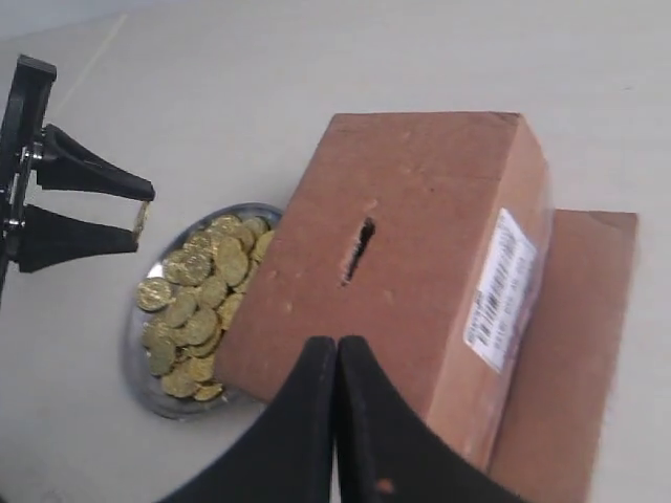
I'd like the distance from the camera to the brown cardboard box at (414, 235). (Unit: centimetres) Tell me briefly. Approximately 27.7 cm.
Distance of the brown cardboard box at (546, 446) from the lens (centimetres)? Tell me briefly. 29.0 cm.
